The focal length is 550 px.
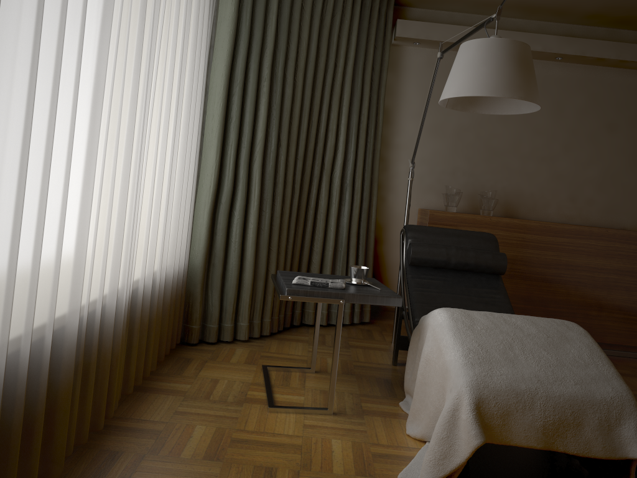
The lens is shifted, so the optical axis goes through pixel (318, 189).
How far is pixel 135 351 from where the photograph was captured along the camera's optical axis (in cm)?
225

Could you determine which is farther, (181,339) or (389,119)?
(389,119)

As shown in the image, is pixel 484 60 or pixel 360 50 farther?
pixel 360 50

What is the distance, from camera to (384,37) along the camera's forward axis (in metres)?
4.14

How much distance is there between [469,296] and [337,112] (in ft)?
5.02

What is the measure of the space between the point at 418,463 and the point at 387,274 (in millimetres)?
2417

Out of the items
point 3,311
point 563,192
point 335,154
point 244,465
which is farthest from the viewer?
point 563,192

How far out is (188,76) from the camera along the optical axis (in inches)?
106

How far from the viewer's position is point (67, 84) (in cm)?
146

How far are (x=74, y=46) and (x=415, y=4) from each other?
10.9 ft

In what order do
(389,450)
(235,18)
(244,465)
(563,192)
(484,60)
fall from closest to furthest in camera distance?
(244,465)
(389,450)
(484,60)
(235,18)
(563,192)

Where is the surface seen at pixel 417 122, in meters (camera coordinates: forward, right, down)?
(4.35, 0.78, -0.53)

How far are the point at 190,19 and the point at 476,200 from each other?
2713mm

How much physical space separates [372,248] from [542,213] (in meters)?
1.41

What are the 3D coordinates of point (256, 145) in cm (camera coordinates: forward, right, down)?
(329, -37, -26)

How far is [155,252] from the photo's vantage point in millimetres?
2360

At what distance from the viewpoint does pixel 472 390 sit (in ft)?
5.97

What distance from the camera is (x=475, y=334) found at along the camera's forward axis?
2.08m

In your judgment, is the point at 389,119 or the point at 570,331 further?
the point at 389,119

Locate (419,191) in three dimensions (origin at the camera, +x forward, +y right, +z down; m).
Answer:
(4.35, 0.80, 0.01)

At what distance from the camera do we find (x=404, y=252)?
10.9 ft

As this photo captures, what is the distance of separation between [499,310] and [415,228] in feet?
2.28

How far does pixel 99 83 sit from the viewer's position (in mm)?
1618
